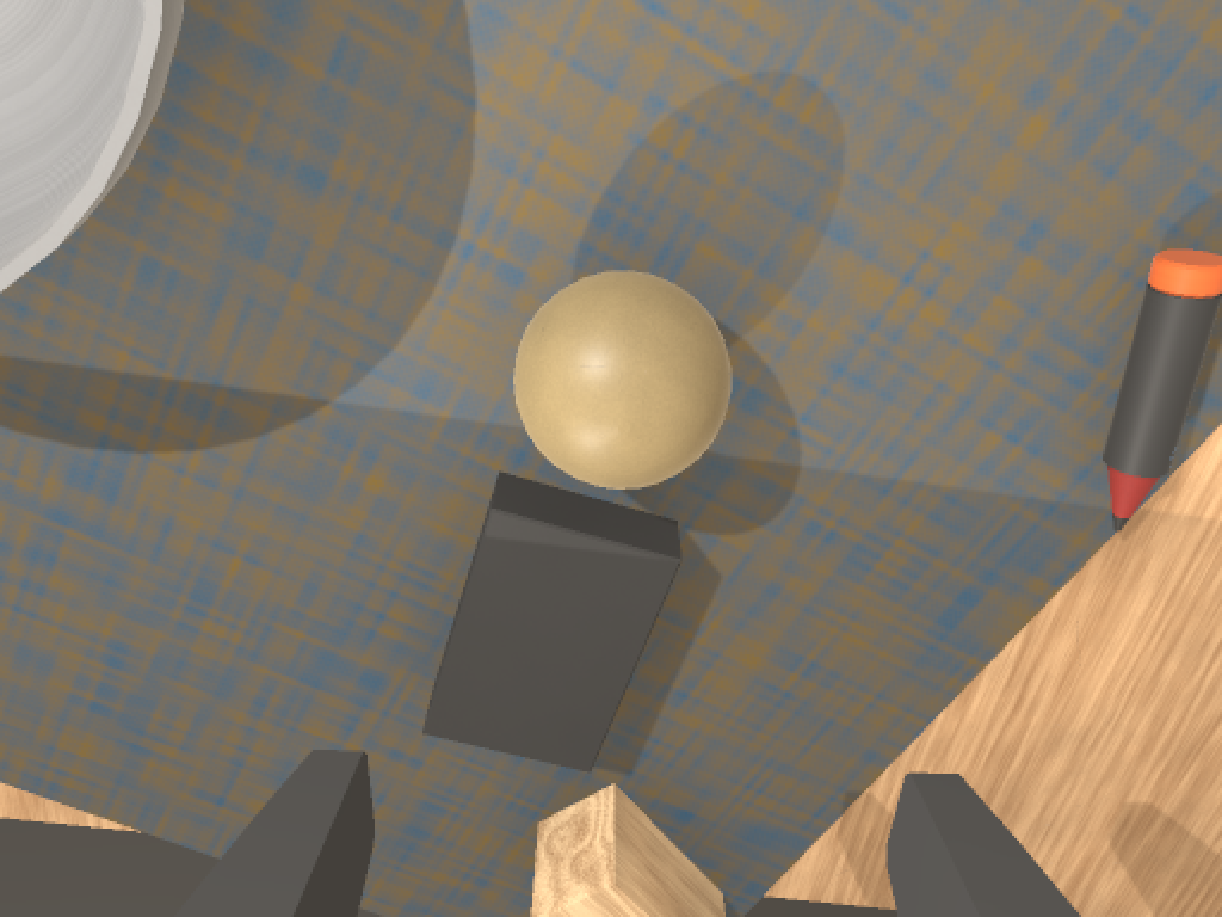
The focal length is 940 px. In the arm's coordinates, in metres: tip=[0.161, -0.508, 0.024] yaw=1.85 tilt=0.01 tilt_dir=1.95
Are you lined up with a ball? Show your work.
Ball: at (621, 380)
Going straight down, the gripper lands at: (622, 443)
Offset right in the picture ≈ -0.001 m
Offset up in the picture ≈ 0.016 m
Picture right, in the arm's axes = (cos(yaw), sin(yaw)) = (cos(1.85), sin(1.85)) = (-0.276, 0.961)
Picture up, in the arm's axes = (-sin(yaw), cos(yaw)) = (-0.961, -0.276)
Move = offset right × picture right + offset up × picture up = -0.001 × (-0.276, 0.961) + 0.016 × (-0.961, -0.276) = (-0.015, -0.005) m
Target = tip + move = (0.161, -0.508) + (-0.015, -0.005) = (0.146, -0.513) m
Length of the move = √((-0.015)² + (-0.005)²) = 0.016 m
Lined up (within 0.02 m)? 0.016 < 0.02, so yes
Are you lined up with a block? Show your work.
Block: at (614, 865)
Going straight down, the gripper lands at: (622, 443)
Offset right in the picture ≈ 0.006 m
Offset up in the picture ≈ -0.172 m
Picture right, in the arm's axes = (cos(yaw), sin(yaw)) = (cos(1.85), sin(1.85)) = (-0.276, 0.961)
Picture up, in the arm's axes = (-sin(yaw), cos(yaw)) = (-0.961, -0.276)
Move = offset right × picture right + offset up × picture up = 0.006 × (-0.276, 0.961) + (-0.172) × (-0.961, -0.276) = (0.164, 0.053) m
Target = tip + move = (0.161, -0.508) + (0.164, 0.053) = (0.325, -0.455) m
Length of the move = √(0.164² + 0.053²) = 0.172 m
Lined up (within 0.02 m)? 0.172 ≥ 0.02, so no
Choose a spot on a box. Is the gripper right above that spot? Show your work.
Box: at (550, 622)
Going straight down, the gripper lands at: (622, 443)
Offset right in the picture ≈ -0.018 m
Offset up in the picture ≈ -0.079 m
Picture right, in the arm's axes = (cos(yaw), sin(yaw)) = (cos(1.85), sin(1.85)) = (-0.276, 0.961)
Picture up, in the arm's axes = (-sin(yaw), cos(yaw)) = (-0.961, -0.276)
Move = offset right × picture right + offset up × picture up = -0.018 × (-0.276, 0.961) + (-0.079) × (-0.961, -0.276) = (0.081, 0.005) m
Target = tip + move = (0.161, -0.508) + (0.081, 0.005) = (0.242, -0.503) m
Length of the move = √(0.081² + 0.005²) = 0.081 m
Lined up (within 0.02 m)? 0.081 ≥ 0.02, so no
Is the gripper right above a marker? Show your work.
Marker: at (1161, 373)
Going straight down, the gripper lands at: (622, 443)
Offset right in the picture ≈ 0.149 m
Offset up in the picture ≈ 0.007 m
Picture right, in the arm's axes = (cos(yaw), sin(yaw)) = (cos(1.85), sin(1.85)) = (-0.276, 0.961)
Picture up, in the arm's axes = (-sin(yaw), cos(yaw)) = (-0.961, -0.276)
Move = offset right × picture right + offset up × picture up = 0.149 × (-0.276, 0.961) + 0.007 × (-0.961, -0.276) = (-0.048, 0.141) m
Target = tip + move = (0.161, -0.508) + (-0.048, 0.141) = (0.113, -0.367) m
Length of the move = √((-0.048)² + 0.141²) = 0.149 m
Lined up (within 0.02 m)? 0.149 ≥ 0.02, so no
